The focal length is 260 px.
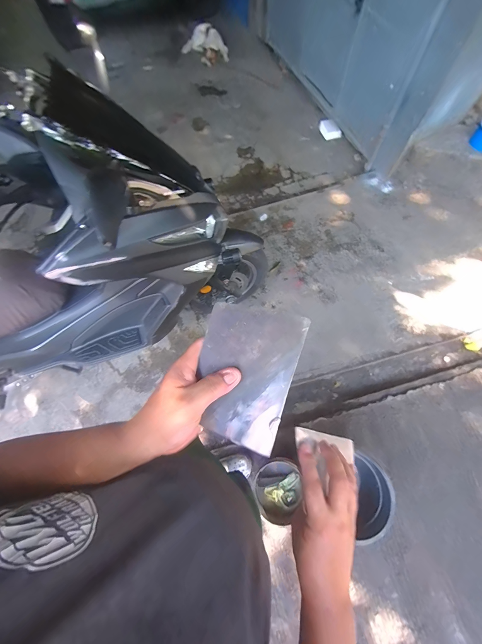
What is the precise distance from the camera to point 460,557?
106.5 cm

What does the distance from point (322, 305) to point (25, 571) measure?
1587mm

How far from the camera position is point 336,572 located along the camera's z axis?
0.307 meters

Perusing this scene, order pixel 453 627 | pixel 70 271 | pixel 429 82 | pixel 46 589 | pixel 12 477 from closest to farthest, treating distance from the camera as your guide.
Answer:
1. pixel 46 589
2. pixel 12 477
3. pixel 70 271
4. pixel 453 627
5. pixel 429 82

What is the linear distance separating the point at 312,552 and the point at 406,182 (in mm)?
2240

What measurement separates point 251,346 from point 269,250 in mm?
1662

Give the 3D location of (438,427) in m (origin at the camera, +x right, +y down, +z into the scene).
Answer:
(0.941, 0.503, 1.248)

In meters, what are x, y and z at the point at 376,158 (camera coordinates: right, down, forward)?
(0.992, -1.196, 1.912)

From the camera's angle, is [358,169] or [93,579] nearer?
[93,579]

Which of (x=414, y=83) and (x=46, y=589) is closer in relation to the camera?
(x=46, y=589)

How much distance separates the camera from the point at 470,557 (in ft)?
3.475

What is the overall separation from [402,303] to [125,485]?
5.349 ft

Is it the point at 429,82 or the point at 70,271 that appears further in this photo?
the point at 429,82

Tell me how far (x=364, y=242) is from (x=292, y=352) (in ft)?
5.832

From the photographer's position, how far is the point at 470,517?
1.111m

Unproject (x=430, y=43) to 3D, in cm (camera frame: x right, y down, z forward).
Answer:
(95.6, -140.4, 132.0)

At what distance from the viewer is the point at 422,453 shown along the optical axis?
1227 millimetres

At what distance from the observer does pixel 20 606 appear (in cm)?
16.9

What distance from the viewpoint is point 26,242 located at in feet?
7.072

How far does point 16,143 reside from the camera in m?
0.799

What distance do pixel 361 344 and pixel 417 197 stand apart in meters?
1.180

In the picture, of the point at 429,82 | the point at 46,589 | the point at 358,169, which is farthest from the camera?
the point at 358,169

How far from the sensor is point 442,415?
125.6cm
